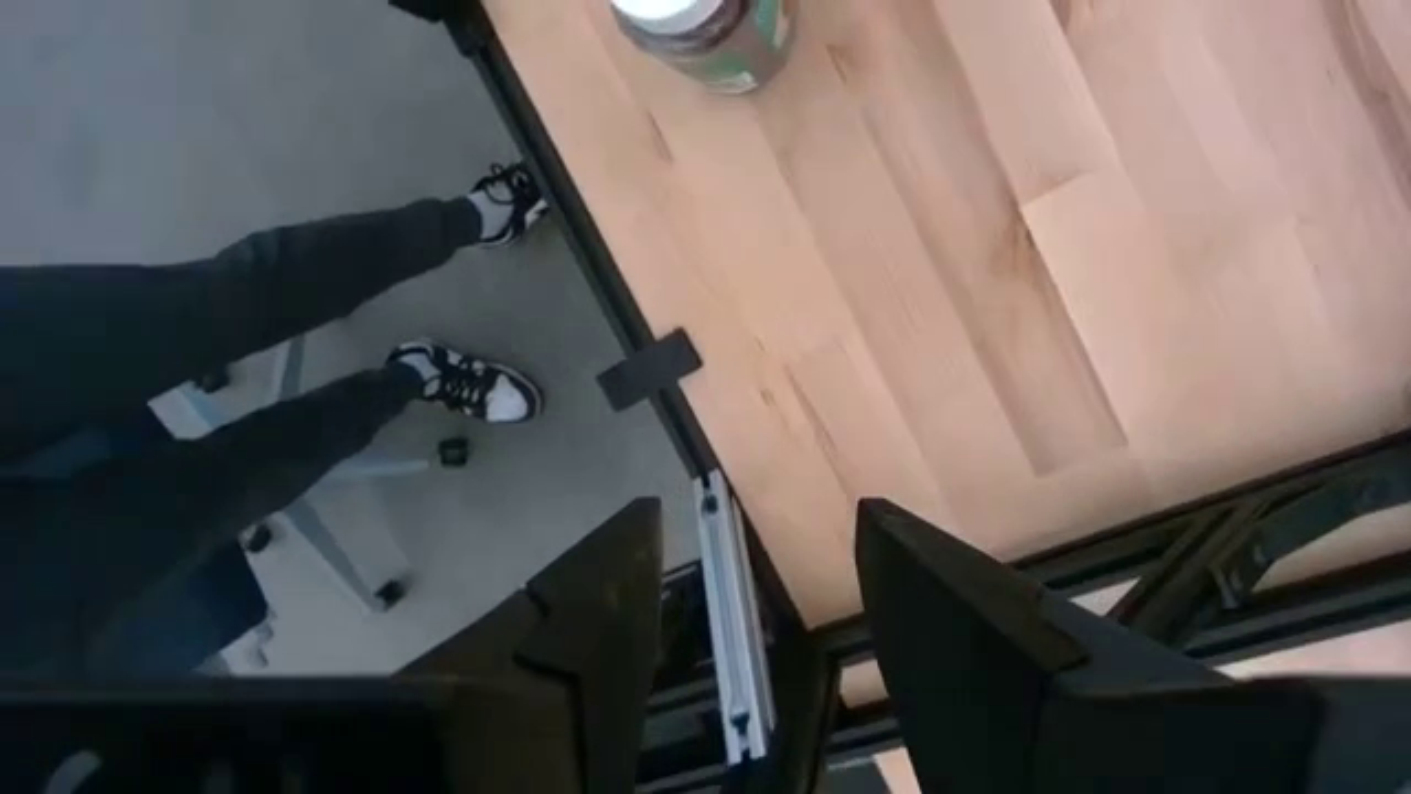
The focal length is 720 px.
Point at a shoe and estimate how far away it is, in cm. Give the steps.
Pixel: (477, 387)
Edges: (388, 357), (541, 408)
Apparent size = √((541 − 388)² + (408 − 357)²) = 161 px
Real size ≈ 31.5 cm
Depth = focal length × real size / apparent size = 720 × 31.5 / 161 = 140.9 cm
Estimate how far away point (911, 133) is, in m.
0.343
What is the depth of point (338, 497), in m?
1.581
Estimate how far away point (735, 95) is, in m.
0.362
